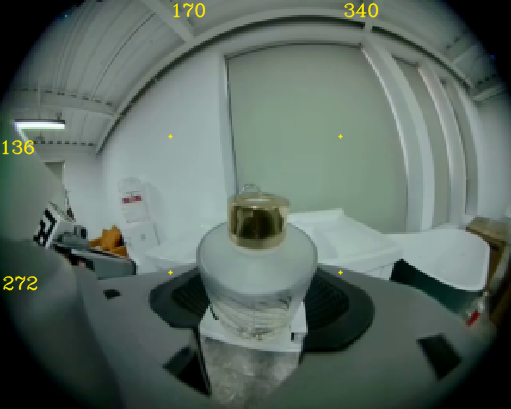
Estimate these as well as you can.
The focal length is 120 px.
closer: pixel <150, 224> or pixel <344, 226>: pixel <344, 226>
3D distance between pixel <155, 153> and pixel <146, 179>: 312 millimetres
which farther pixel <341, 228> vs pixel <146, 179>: pixel <146, 179>
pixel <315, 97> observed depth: 737 millimetres
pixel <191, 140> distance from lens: 837 millimetres
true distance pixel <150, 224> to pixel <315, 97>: 2004 millimetres
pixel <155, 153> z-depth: 951 millimetres
